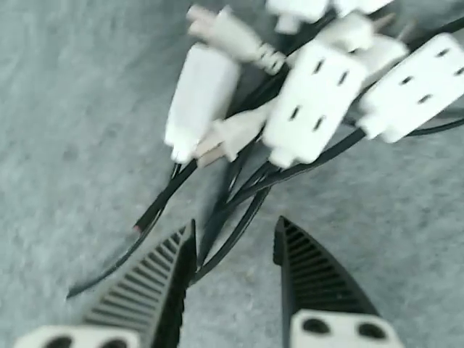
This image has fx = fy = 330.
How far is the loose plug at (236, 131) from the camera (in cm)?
17.9
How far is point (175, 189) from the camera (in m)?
0.196
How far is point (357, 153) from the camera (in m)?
0.182
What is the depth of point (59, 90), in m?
0.188
